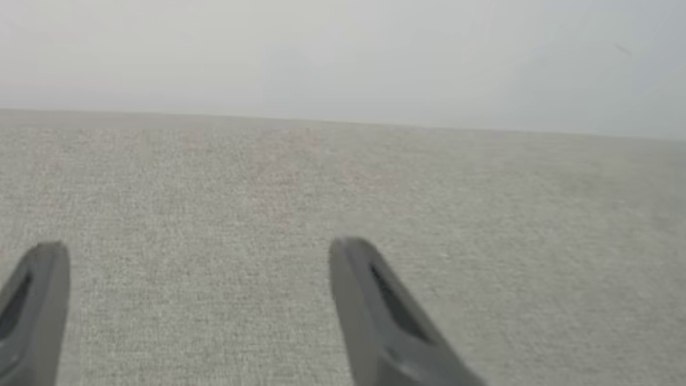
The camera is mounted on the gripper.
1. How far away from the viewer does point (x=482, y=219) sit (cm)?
Approximately 37 cm.
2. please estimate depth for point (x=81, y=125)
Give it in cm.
Close to 41 cm.
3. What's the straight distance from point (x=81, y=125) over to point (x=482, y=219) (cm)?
Around 25 cm, point to point.
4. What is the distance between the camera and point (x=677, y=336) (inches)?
About 12 in from the camera.
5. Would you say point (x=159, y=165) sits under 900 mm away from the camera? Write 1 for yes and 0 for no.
1
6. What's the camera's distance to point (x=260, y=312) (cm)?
I'd say 28 cm.
